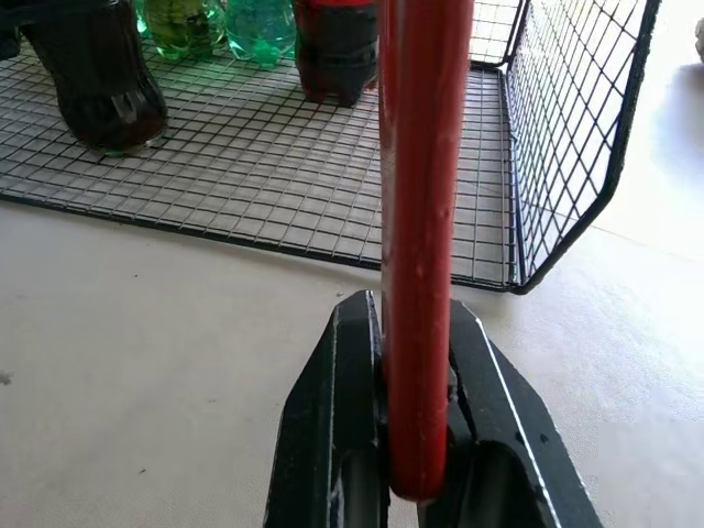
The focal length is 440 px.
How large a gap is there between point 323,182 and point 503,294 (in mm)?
110

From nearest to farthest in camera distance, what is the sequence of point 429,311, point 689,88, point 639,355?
point 429,311, point 639,355, point 689,88

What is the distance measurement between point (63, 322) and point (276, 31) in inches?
9.74

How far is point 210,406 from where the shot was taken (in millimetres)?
145

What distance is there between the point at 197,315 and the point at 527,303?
13.6 centimetres

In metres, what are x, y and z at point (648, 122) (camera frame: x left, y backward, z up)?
(-0.212, -0.303, 0.099)

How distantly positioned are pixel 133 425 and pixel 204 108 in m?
0.214

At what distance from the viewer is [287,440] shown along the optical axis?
0.196 ft

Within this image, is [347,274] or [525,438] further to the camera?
[347,274]

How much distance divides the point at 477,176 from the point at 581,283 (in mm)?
85

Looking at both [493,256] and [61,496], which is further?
[493,256]

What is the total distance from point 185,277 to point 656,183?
261 mm

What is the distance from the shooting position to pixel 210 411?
0.144 m

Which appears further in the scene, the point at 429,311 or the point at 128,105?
the point at 128,105

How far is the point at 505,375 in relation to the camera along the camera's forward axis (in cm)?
6.8

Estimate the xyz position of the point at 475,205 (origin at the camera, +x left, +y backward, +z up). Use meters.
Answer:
(-0.067, -0.227, 0.030)

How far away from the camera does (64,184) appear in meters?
0.223

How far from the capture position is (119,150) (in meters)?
0.243

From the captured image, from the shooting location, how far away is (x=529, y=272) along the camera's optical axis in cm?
18.5

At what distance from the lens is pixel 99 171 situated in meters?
0.233

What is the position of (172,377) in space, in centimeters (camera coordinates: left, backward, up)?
(6.3, -15.2, -4.1)

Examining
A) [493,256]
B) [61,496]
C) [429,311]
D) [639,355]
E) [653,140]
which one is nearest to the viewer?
[429,311]

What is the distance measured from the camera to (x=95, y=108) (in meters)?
0.235
